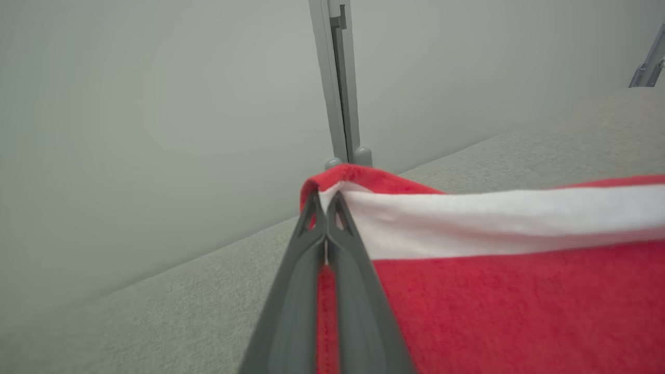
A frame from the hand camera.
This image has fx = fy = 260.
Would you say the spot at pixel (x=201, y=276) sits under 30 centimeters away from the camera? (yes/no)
yes
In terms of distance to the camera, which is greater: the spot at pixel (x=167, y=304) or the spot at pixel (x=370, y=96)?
the spot at pixel (x=370, y=96)
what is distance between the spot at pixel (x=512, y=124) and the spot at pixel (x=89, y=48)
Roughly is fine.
87 centimeters
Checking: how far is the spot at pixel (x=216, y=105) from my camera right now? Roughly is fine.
39 centimeters
